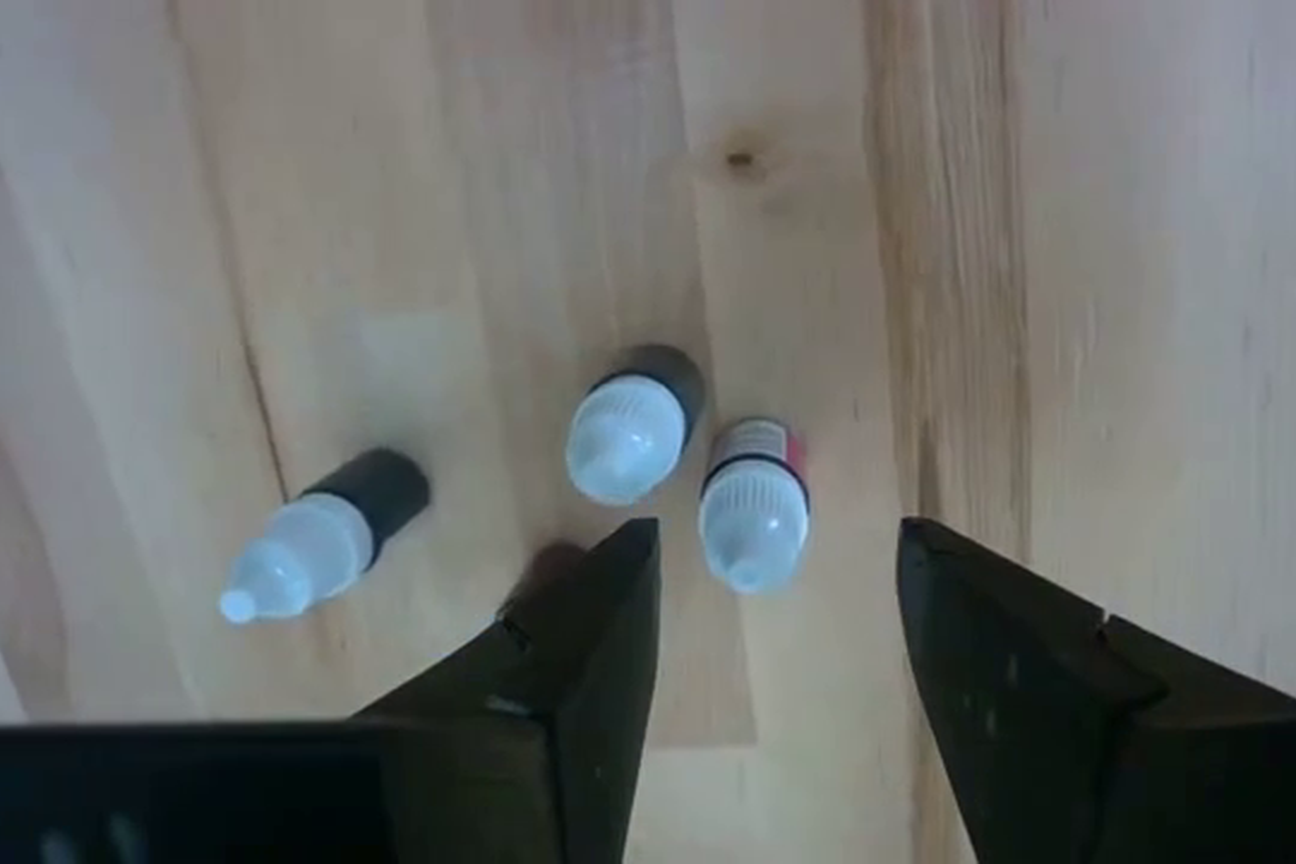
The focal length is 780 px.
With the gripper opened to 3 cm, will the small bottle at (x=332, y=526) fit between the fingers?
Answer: Yes.
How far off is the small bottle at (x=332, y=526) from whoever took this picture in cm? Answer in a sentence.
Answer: The distance between the lens and the small bottle at (x=332, y=526) is 13.3 cm.
